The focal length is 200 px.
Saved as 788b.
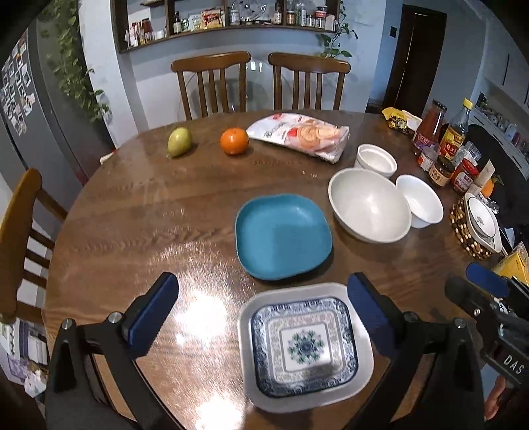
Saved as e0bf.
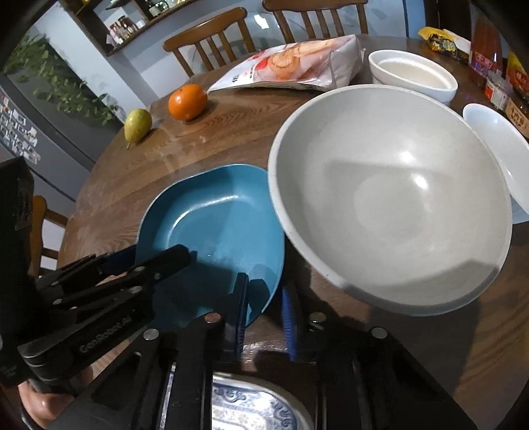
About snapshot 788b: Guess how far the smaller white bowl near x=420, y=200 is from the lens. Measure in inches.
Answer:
13.0 inches
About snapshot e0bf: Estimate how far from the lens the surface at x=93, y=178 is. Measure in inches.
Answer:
14.6 inches
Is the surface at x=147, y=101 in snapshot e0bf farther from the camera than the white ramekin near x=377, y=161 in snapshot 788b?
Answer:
Yes
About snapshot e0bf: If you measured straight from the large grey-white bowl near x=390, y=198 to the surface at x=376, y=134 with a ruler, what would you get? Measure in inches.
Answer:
1.8 inches
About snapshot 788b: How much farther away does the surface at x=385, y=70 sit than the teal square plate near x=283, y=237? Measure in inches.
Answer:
77.4 inches
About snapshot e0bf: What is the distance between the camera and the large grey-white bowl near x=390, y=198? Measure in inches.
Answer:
4.8 inches
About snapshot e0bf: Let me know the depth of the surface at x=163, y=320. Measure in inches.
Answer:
5.3 inches
